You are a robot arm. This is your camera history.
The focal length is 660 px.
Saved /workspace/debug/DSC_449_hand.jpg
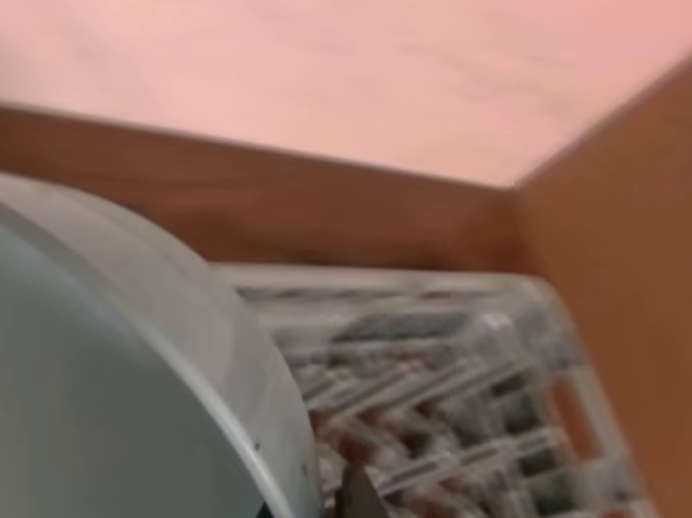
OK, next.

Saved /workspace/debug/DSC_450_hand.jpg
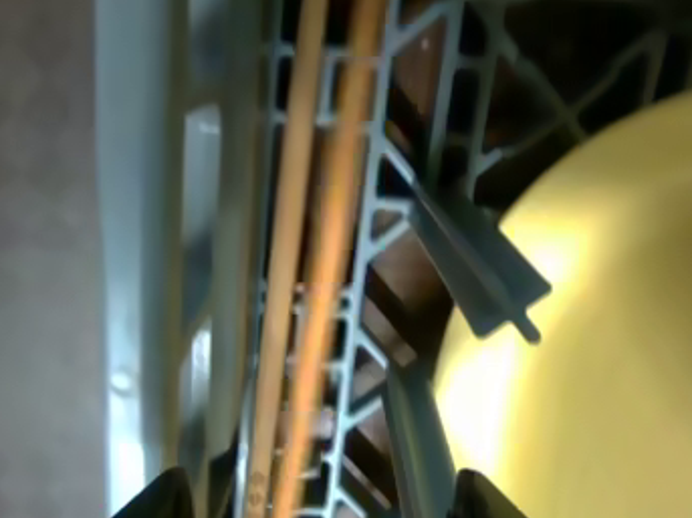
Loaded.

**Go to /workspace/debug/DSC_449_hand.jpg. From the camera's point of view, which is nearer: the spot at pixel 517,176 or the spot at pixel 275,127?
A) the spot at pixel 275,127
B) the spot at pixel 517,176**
A

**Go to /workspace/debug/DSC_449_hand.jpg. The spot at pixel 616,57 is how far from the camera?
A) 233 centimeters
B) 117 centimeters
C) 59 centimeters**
C

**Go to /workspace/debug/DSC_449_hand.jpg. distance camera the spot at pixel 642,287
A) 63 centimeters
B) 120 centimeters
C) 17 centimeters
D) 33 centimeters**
A

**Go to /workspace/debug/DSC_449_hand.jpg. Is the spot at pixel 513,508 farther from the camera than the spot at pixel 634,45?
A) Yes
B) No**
B

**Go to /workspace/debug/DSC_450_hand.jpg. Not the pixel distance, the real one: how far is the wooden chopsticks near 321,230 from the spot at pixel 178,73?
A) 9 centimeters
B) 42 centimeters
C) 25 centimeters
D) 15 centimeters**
A

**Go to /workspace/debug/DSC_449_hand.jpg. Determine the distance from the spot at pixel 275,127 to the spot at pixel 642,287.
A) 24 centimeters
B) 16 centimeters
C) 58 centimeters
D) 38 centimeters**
D

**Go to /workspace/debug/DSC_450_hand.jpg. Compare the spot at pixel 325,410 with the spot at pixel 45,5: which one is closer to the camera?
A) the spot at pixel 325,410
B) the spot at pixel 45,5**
B

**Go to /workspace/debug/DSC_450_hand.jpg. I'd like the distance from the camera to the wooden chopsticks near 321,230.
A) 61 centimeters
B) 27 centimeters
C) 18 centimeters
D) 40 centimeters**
C

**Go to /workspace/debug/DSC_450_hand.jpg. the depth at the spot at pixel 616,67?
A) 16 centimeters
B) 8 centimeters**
A

